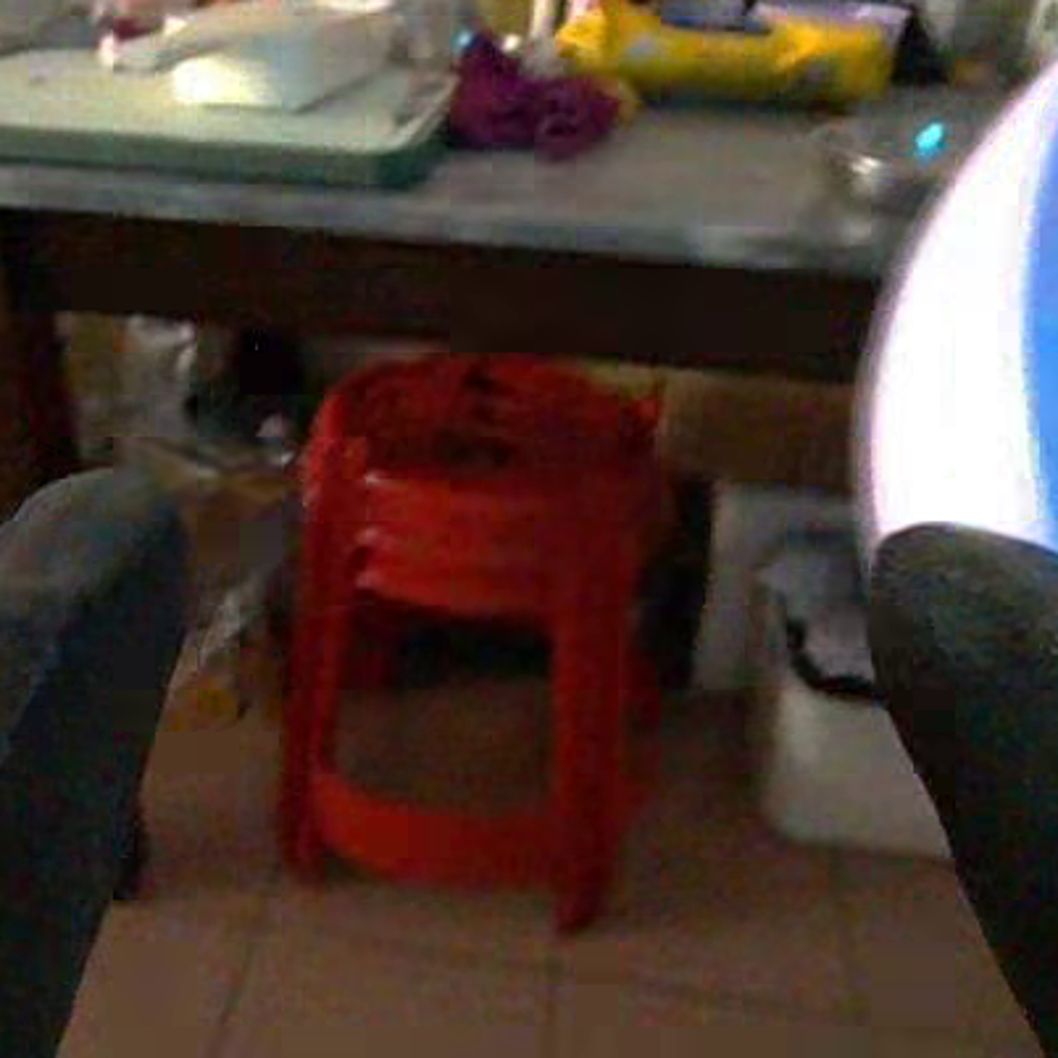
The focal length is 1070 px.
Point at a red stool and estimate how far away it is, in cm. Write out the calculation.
Pixel: (477, 585)
Edges: (292, 625), (638, 651)
Span in the image = sqrt((638 - 292)^2 + (651 - 625)^2) = 347 px
Real span ≈ 30.0 cm
Depth = focal length * real span / span in the image = 1070 * 30.0 / 347 = 92.5 cm
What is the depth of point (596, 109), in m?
0.765
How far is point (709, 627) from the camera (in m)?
1.209
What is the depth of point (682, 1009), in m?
0.974
